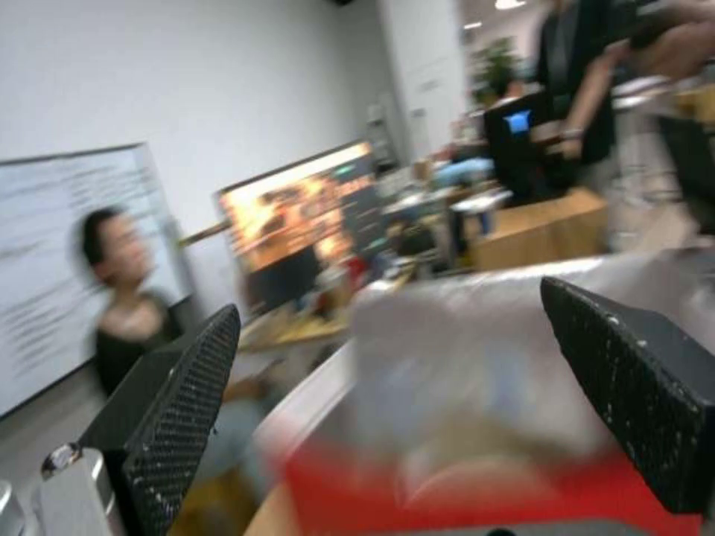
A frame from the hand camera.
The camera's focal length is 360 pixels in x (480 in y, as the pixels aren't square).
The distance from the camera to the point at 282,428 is 0.29 m.
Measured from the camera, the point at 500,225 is 1.51 m away.
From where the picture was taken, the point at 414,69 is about 4.90 m away.
